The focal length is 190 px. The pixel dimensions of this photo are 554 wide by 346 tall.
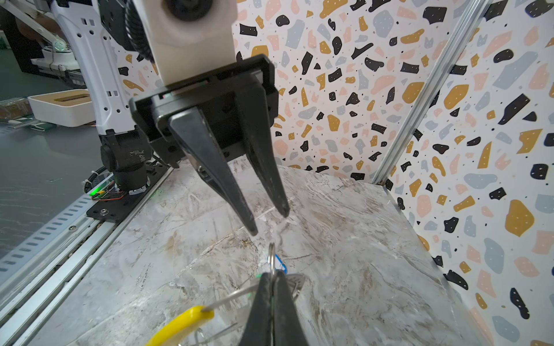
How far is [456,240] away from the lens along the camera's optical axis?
1.547ft

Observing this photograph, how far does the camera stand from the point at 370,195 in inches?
26.28

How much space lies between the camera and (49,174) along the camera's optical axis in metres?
0.463

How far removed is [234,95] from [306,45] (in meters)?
0.578

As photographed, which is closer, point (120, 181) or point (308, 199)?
point (120, 181)

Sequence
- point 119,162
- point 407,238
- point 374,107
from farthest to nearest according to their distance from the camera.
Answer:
point 374,107 → point 407,238 → point 119,162

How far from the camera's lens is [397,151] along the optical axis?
70.8cm

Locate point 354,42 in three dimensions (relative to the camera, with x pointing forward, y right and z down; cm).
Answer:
(57.9, 24.5, -36.1)

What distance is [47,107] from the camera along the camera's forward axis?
58.0 cm

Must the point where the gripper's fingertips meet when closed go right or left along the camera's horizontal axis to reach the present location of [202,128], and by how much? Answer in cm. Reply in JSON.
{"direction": "left", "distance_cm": 4.1}

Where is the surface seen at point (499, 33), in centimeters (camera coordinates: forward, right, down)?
(45.9, 53.6, -30.4)

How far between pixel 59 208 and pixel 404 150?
3.179ft

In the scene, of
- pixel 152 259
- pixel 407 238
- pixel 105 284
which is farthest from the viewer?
pixel 407 238

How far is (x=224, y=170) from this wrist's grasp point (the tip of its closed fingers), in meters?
0.062

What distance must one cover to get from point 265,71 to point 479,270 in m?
0.589

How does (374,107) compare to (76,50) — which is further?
(374,107)

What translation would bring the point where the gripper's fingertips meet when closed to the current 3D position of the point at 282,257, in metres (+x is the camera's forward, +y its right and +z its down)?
(0.320, 0.022, 0.122)

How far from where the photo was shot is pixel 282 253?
42.1 centimetres

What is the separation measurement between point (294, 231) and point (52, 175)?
1.948 feet

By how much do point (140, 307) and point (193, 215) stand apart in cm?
18.6

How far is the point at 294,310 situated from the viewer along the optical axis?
2.75 inches

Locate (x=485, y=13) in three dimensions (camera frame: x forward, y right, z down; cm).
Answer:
(49.9, 54.7, -38.0)

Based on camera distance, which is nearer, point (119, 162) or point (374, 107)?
point (119, 162)

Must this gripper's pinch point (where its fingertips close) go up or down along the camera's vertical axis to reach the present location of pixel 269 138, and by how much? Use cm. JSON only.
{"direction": "up", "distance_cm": 7.0}

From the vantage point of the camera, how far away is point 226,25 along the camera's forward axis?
98mm

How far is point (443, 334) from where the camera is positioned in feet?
1.166

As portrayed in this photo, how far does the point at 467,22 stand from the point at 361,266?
65.9cm
